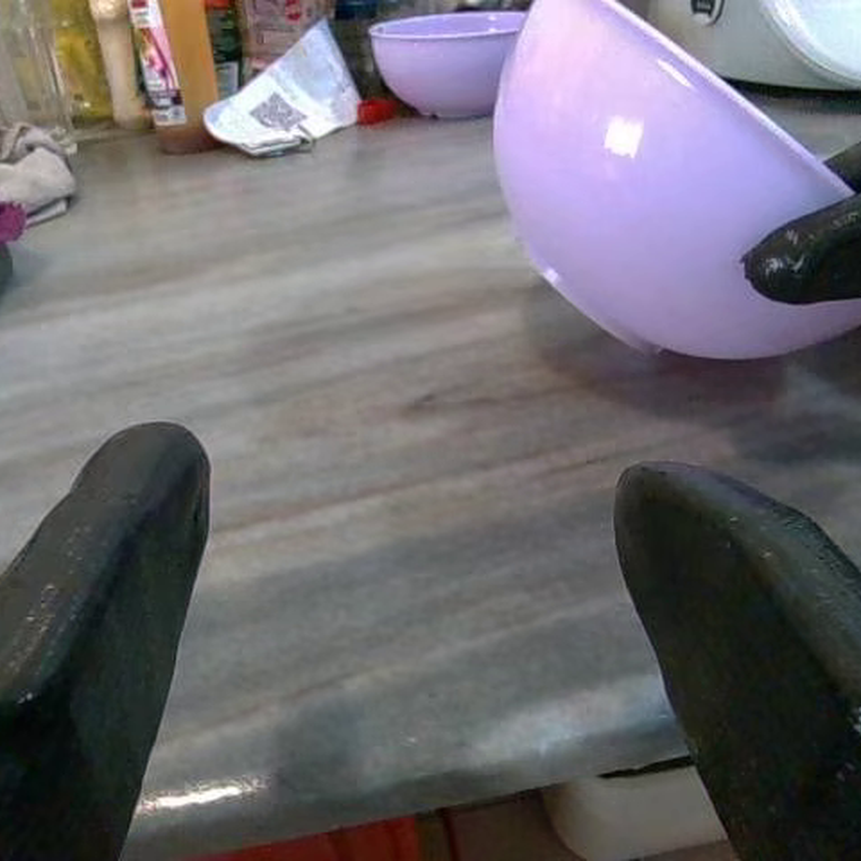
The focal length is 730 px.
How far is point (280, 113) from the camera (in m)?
0.557
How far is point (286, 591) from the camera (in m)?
0.177
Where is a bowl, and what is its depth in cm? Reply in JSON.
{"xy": [641, 174], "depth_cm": 17.1}
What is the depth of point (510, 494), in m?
0.201
